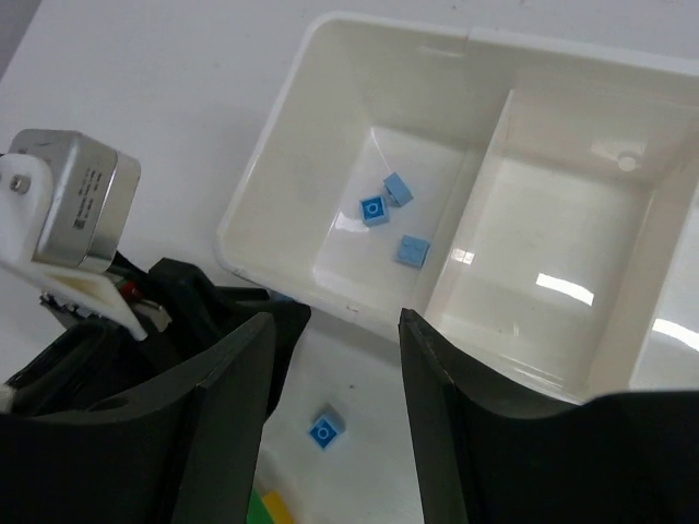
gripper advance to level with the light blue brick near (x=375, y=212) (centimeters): 12.1
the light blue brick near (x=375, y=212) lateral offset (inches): right: 0.8
